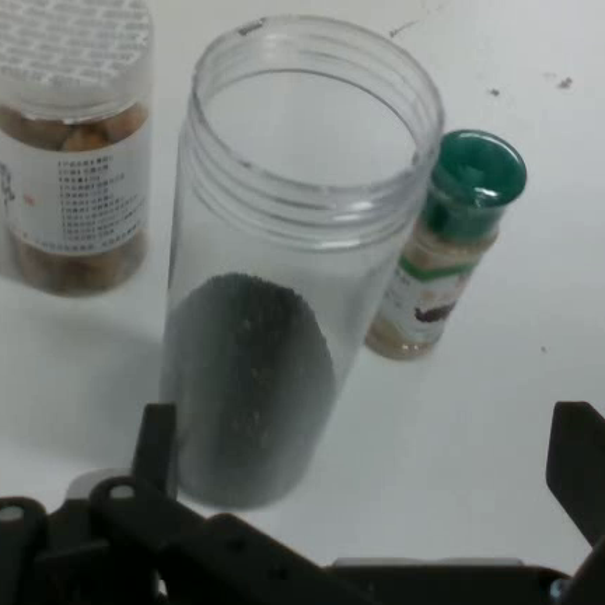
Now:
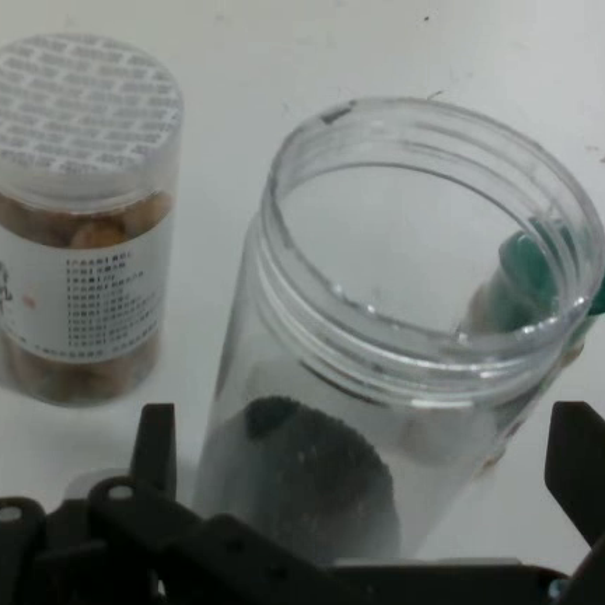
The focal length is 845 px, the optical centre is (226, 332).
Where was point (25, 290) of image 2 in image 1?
[25, 189]
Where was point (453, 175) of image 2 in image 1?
[343, 77]
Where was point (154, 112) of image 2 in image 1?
[129, 35]
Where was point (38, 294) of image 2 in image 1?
[36, 194]
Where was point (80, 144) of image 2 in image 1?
[66, 62]
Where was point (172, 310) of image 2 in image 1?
[158, 217]
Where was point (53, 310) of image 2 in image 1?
[50, 207]
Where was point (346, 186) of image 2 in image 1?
[260, 85]
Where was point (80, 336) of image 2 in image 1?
[73, 231]
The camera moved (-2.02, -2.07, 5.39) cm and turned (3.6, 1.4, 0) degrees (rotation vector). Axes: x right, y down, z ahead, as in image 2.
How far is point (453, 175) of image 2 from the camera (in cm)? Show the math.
Same point in image 1: (343, 77)
Lens distortion: small
With the camera's turn undone = (343, 77) rotated by (-3.6, -1.4, 0) degrees = (320, 135)
Shift in x = 320 - 453 = -133 px
Pixels from centre = 320 - 226 = 94 px
Depth = (focal length * move right - pixels from centre * move ahead) / shift = (845 * (-2.02) - 94 * 5.39) / (-133) = (-1706.9 - 506.66) / (-133) = -2213.56 / (-133) = 16.6 cm
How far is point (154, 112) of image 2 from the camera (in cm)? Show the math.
Same point in image 1: (129, 35)
Lens distortion: small
With the camera's turn undone = (129, 35) rotated by (-3.6, -1.4, 0) degrees = (110, 93)
Shift in x = 110 - 154 = -44 px
Pixels from centre = 110 - 226 = -116 px
Depth = (focal length * move right - pixels from centre * move ahead) / shift = (845 * (-2.02) - (-116) * 5.39) / (-44) = (-1706.9 - (-625.24)) / (-44) = -1081.66 / (-44) = 24.6 cm
